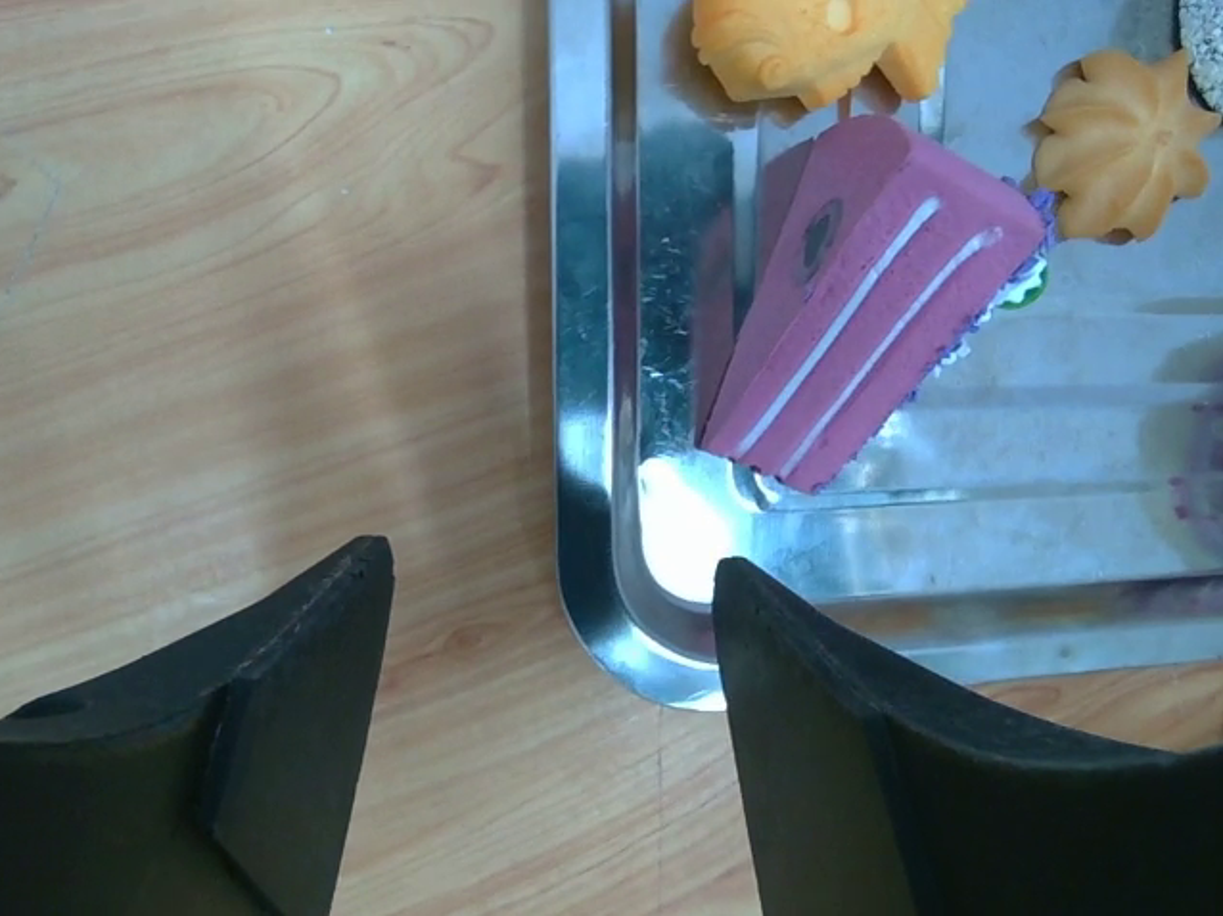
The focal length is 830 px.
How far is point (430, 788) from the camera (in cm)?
17.7
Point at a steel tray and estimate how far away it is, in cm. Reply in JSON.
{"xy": [1028, 541], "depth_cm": 19.8}
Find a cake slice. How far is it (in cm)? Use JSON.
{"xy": [909, 234], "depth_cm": 14.0}
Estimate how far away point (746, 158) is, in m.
0.174
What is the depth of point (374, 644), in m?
0.135
